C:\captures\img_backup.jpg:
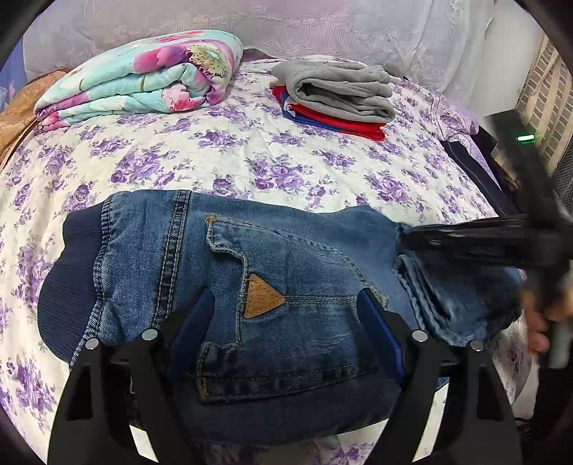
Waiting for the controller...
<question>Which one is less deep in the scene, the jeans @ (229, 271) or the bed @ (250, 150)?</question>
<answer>The jeans is in front.</answer>
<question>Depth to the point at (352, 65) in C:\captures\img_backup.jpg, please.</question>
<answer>Somewhere near 33.5 cm.</answer>
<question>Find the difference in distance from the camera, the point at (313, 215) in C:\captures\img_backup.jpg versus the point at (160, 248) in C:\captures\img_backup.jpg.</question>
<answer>6.4 cm.</answer>
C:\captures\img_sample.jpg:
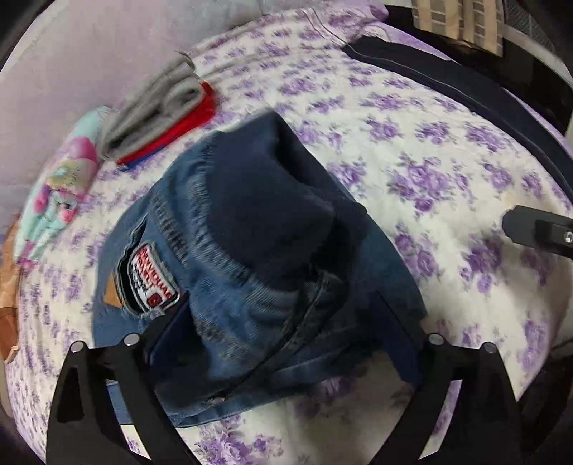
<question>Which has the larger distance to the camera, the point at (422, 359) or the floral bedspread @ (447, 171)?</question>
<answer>That's the floral bedspread @ (447, 171).</answer>
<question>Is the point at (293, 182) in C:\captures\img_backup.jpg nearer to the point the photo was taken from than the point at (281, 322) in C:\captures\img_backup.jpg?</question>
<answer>No.</answer>
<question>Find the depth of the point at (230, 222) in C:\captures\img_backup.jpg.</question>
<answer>Looks like 13.4 cm.</answer>
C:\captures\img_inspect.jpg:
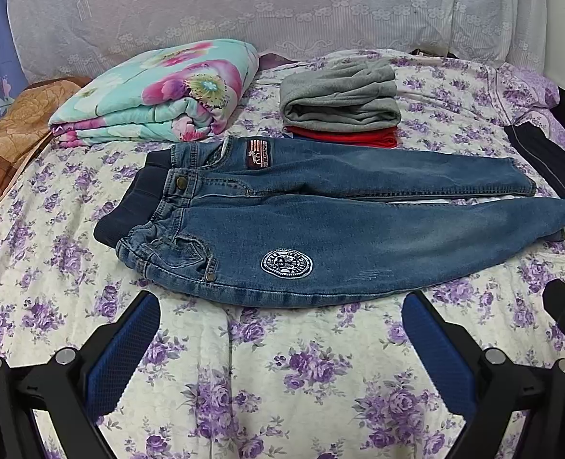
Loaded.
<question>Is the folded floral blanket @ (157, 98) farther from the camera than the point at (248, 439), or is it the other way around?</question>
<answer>the folded floral blanket @ (157, 98)</answer>
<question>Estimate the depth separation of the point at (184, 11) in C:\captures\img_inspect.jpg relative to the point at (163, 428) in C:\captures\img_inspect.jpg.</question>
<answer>The point at (184, 11) in C:\captures\img_inspect.jpg is farther by 47.1 cm.</answer>
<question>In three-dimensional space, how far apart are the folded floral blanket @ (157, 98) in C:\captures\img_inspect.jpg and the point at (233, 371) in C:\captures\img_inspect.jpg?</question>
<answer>Somewhere around 47.8 cm.</answer>
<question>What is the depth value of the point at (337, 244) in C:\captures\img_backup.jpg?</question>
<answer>Close to 16.8 cm.</answer>
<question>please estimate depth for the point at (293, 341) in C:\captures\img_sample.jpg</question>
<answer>Roughly 9.5 cm.</answer>
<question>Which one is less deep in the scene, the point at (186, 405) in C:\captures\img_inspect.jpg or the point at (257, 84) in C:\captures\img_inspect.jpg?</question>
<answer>The point at (186, 405) in C:\captures\img_inspect.jpg is closer to the camera.</answer>
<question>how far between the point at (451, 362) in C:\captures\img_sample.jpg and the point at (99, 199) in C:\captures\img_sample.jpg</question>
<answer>It's about 50.0 cm.</answer>
